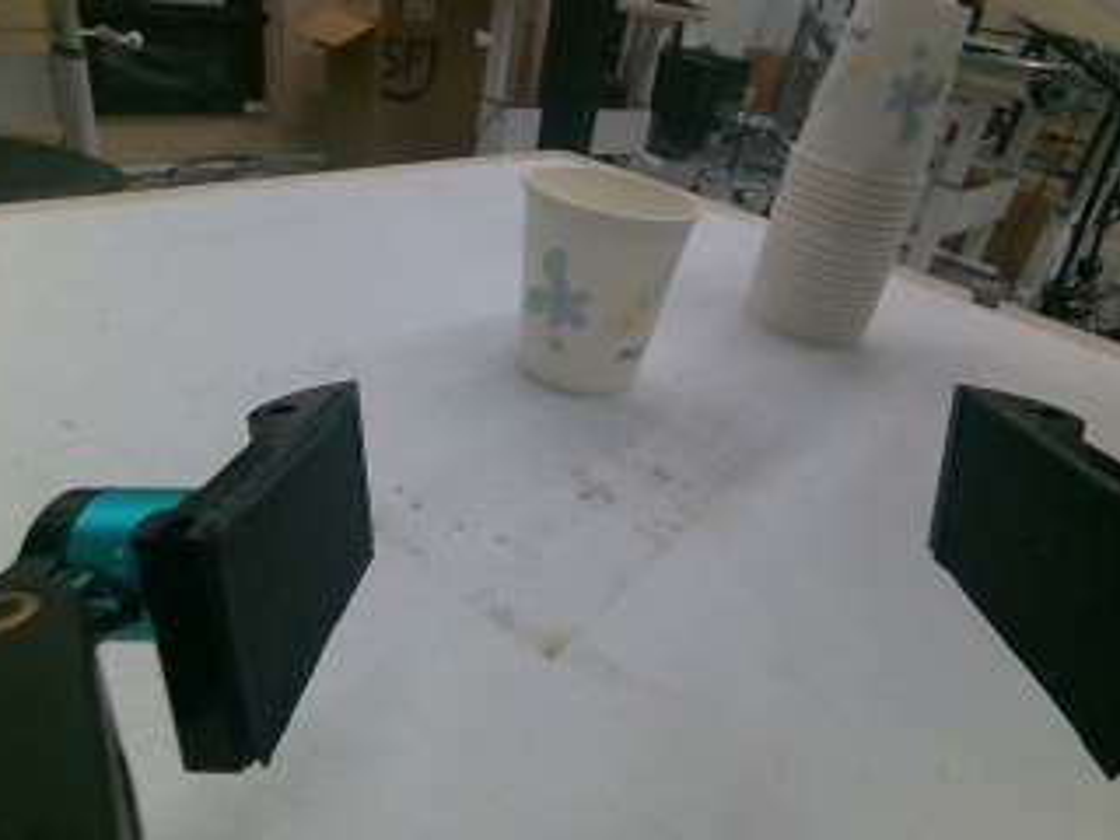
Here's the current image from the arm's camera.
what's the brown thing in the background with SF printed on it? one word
box
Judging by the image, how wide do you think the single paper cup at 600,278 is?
Around 59 mm across.
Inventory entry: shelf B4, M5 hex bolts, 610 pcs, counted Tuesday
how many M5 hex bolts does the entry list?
610 pcs
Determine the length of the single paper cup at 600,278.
Somewhere around 99 mm.
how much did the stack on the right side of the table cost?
can't tell from a photo
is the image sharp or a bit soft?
a bit soft and grainy
